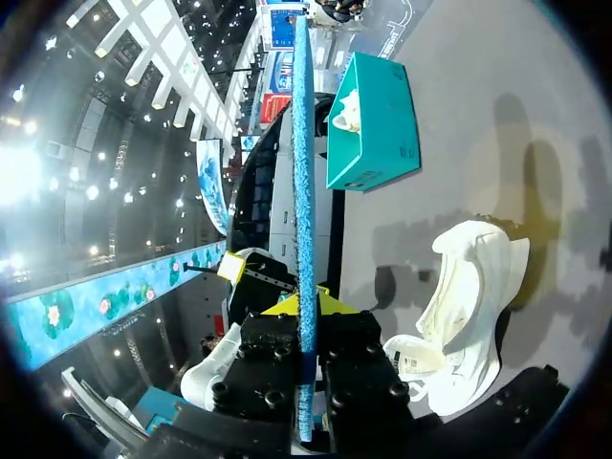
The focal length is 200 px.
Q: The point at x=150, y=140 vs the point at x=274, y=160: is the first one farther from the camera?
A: Yep
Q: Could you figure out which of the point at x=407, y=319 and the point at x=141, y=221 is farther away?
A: The point at x=141, y=221, by depth.
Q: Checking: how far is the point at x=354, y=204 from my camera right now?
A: It's roughly 2.8 feet from the lens.
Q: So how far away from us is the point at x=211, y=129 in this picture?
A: Around 19.9 feet.
